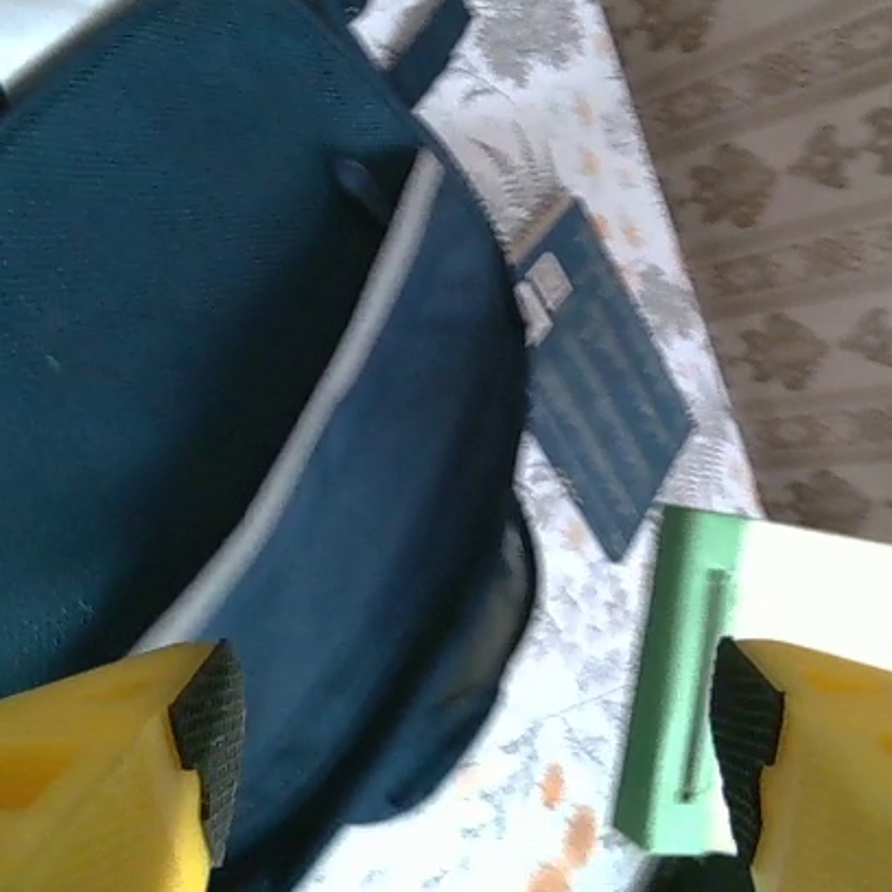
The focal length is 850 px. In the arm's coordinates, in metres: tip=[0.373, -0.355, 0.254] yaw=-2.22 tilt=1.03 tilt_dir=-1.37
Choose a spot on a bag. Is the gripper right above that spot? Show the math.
Bag: pixel (141, 357)
Where the gripper would land: (11, 638)
Error right in the picture ≈ 0.024 m
Error up in the picture ≈ 0.069 m
Picture right, in the arm's axes = (cos(yaw), sin(yaw)) = (cos(-2.22), sin(-2.22)) = (-0.605, -0.797)
Picture up, in the arm's axes = (-sin(yaw), cos(yaw)) = (0.797, -0.605)
Move = error right × picture right + error up × picture up = 0.024 × (-0.605, -0.797) + 0.069 × (0.797, -0.605) = (0.040, -0.061) m
Goal = tip + move = (0.373, -0.355) + (0.040, -0.061) = (0.413, -0.416) m
Distance to move = √(0.040² + (-0.061)²) = 0.073 m
Lined up (within 0.02 m)? 0.073 ≥ 0.02, so no
